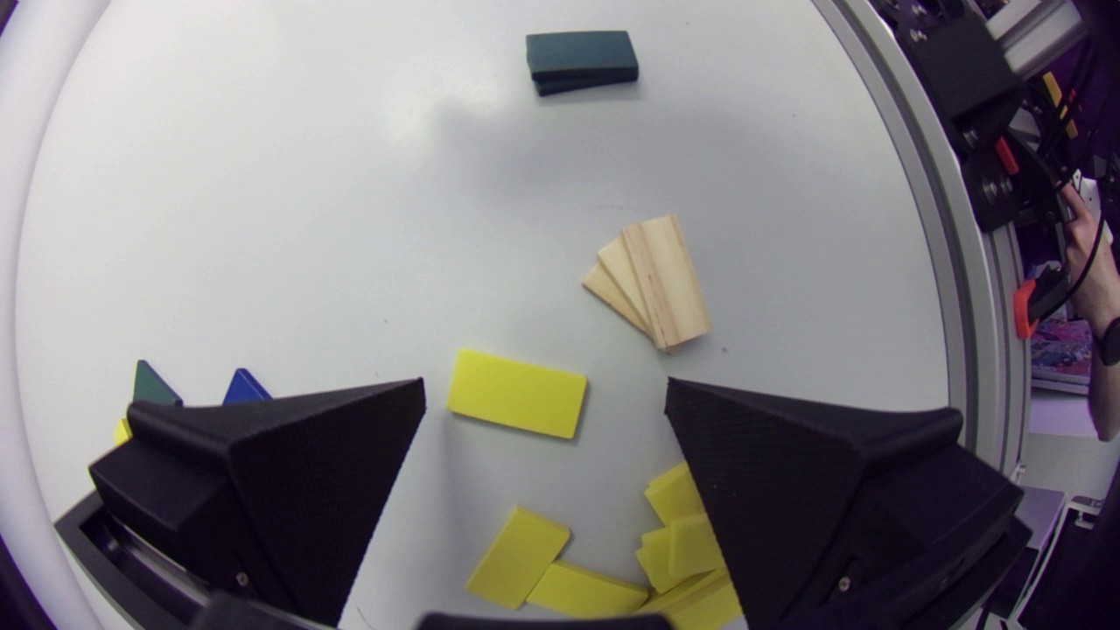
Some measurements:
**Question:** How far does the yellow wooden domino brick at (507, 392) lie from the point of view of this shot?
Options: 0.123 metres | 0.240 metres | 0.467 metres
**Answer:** 0.123 metres

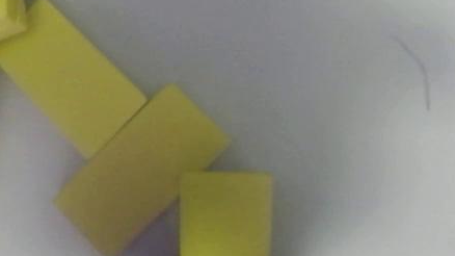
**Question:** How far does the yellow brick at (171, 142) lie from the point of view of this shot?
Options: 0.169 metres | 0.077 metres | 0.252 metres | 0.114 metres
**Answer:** 0.114 metres

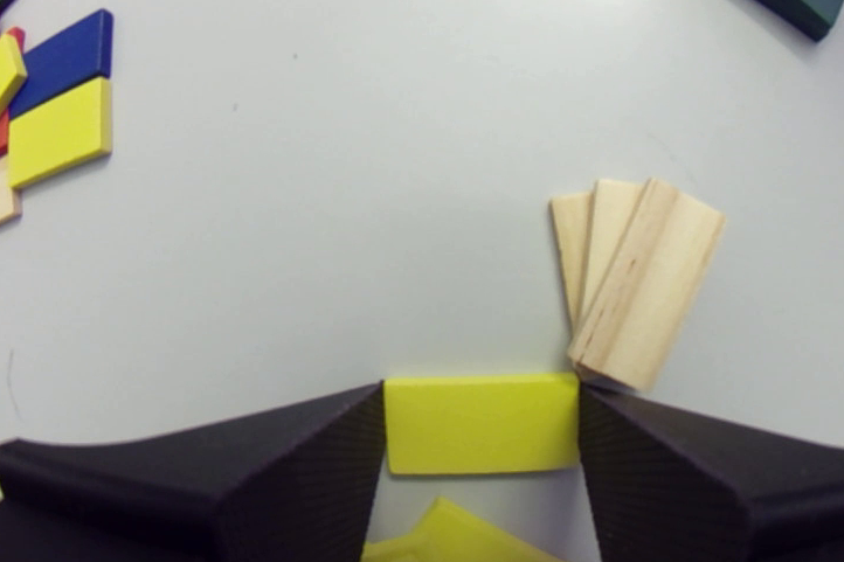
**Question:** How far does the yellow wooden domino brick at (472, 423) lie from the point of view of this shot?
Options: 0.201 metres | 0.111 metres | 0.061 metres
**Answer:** 0.111 metres

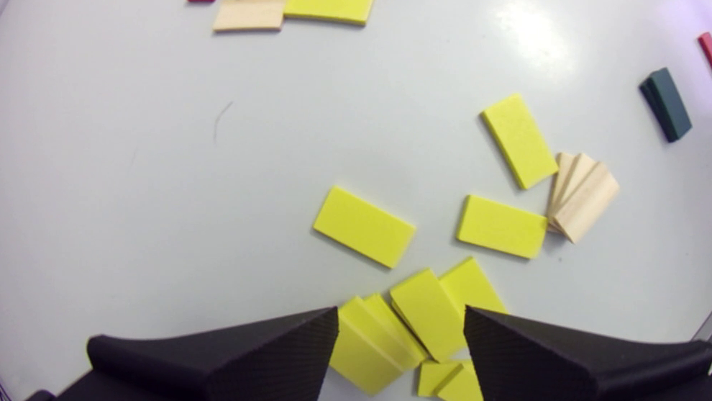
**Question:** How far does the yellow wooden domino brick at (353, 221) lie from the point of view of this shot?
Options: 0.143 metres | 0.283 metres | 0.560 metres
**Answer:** 0.143 metres

